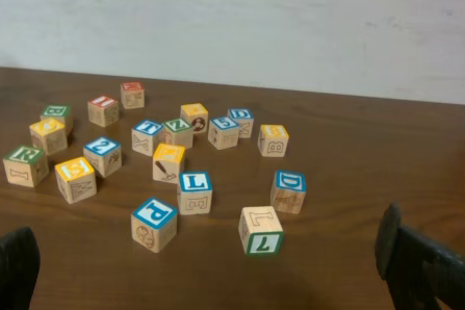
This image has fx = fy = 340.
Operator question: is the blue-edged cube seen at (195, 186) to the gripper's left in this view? Yes.
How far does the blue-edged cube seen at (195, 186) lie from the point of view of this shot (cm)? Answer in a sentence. It's 32.3 cm away.
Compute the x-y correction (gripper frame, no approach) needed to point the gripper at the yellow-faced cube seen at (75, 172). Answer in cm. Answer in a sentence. It's 12.8 cm to the left and 9.9 cm down in the gripper's frame.
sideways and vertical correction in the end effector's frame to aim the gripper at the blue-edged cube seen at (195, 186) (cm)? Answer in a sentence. The in-plane displacement from the gripper axis to the blue-edged cube seen at (195, 186) amounts to 1.1 cm to the left and 10.8 cm down.
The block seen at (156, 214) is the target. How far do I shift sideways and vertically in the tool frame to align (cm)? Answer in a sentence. To center the block seen at (156, 214) on the tool axis, the gripper moves 4.2 cm to the left and 10.9 cm down.
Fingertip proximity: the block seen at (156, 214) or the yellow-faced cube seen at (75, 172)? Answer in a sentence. I'd say the block.
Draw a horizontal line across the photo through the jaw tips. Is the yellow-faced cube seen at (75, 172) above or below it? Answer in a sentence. The yellow-faced cube seen at (75, 172) appears above the jaw tips in the photo.
